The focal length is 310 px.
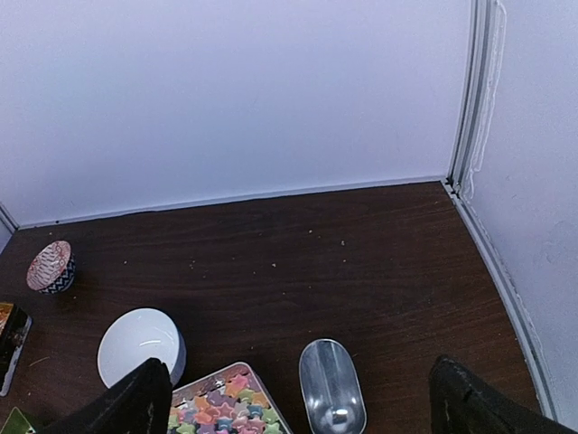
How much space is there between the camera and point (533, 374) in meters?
0.278

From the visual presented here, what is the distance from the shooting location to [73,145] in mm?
510

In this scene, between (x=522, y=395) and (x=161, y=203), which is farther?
(x=161, y=203)

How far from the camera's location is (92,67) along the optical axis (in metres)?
0.413

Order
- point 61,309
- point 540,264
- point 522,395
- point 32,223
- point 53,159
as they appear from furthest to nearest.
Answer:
point 32,223
point 53,159
point 61,309
point 540,264
point 522,395

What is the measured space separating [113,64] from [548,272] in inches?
29.77

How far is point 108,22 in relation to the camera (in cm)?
36.6

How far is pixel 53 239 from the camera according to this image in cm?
57.5

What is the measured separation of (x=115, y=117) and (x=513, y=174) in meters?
0.700

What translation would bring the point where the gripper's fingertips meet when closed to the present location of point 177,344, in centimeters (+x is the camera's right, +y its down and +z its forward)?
(-13.4, 9.2, 21.9)

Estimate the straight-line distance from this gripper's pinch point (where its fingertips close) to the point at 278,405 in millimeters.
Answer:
272

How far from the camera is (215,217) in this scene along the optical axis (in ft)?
1.839

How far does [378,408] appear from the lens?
0.290 meters

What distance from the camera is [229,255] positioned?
487 millimetres

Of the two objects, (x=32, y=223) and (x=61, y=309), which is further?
(x=32, y=223)

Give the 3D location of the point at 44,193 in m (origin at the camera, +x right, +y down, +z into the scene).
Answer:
(-0.619, -0.054, 0.587)

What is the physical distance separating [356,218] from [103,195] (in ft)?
1.788

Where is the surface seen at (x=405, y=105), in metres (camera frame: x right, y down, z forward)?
(0.195, -0.191, 0.489)

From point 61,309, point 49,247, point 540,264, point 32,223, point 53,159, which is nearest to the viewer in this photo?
point 540,264

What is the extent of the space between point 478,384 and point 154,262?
0.519 meters

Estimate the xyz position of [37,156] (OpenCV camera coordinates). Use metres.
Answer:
(-0.582, -0.132, 0.519)

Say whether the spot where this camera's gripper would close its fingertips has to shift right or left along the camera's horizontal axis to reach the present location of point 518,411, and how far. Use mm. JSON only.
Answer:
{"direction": "right", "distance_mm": 54}

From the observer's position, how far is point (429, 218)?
1.621ft

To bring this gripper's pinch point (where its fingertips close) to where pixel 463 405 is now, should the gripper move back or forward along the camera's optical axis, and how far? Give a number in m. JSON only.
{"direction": "back", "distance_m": 0.025}

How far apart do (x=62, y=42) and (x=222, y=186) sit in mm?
425

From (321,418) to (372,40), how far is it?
0.509 m

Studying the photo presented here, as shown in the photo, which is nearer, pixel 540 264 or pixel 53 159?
pixel 540 264
